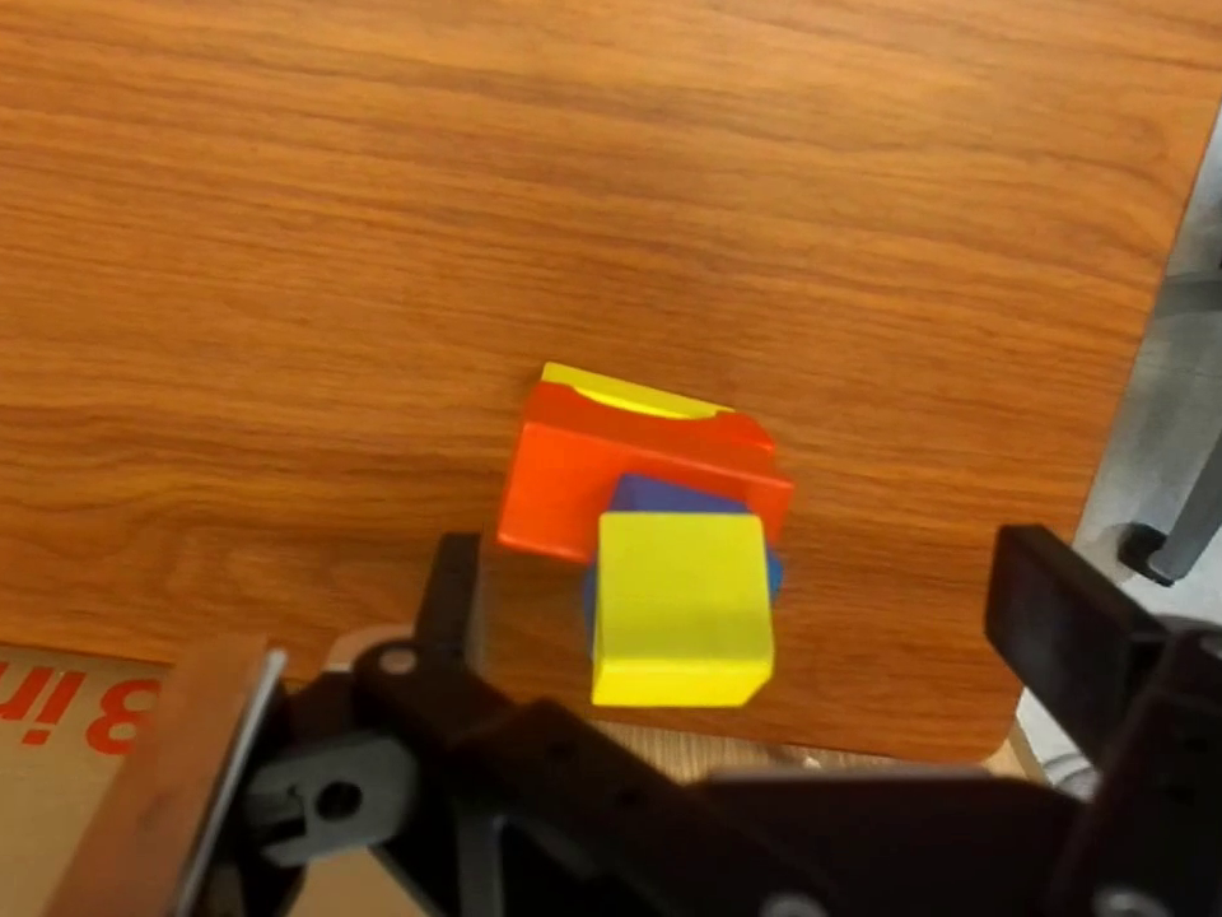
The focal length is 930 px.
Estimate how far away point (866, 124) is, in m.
0.27
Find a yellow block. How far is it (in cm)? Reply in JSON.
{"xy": [682, 590], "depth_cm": 18.6}
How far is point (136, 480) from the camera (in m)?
0.29
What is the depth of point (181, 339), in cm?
28.2
